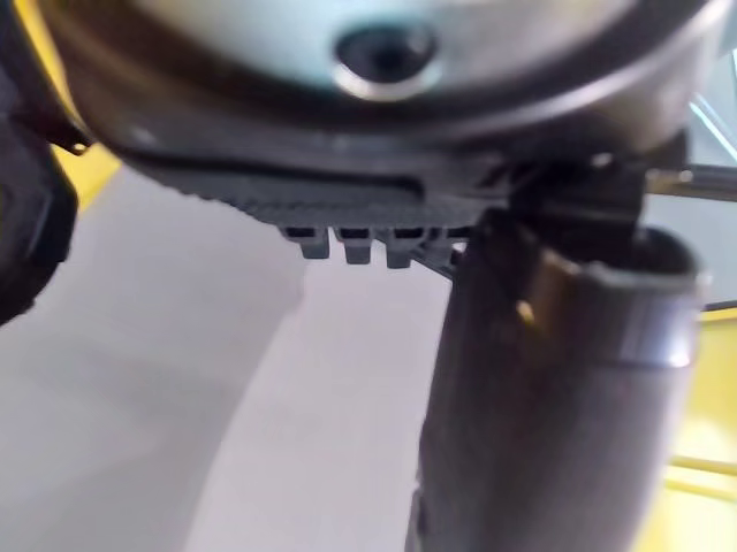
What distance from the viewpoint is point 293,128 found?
0.047 m

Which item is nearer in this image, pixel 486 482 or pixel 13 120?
pixel 486 482

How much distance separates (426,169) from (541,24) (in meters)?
0.021

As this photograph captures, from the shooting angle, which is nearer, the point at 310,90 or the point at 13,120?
the point at 310,90

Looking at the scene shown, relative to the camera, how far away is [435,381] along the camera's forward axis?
0.225 feet

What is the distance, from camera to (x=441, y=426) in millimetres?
63

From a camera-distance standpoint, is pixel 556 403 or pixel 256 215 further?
pixel 256 215

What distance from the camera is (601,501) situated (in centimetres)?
4.7

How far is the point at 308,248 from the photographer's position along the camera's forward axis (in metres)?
0.126

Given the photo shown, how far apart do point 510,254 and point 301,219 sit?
42mm

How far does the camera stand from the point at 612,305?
4.1 cm

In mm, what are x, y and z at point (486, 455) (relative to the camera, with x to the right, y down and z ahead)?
(16, 26, 55)

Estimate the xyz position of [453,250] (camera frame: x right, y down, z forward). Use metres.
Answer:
(0.020, -0.013, 0.098)

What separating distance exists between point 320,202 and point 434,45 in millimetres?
29

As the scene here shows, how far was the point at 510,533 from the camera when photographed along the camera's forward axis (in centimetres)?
5.4

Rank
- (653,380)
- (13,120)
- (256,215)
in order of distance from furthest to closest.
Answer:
1. (13,120)
2. (256,215)
3. (653,380)

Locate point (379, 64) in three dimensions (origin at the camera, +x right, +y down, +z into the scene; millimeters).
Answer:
(-1, -29, 43)

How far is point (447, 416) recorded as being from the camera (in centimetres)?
6.2

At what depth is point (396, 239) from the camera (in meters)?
0.109

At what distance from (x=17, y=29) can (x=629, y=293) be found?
1.020 ft

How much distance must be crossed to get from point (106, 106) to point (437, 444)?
0.074 m

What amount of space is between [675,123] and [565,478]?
0.174 ft

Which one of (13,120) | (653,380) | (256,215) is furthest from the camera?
(13,120)
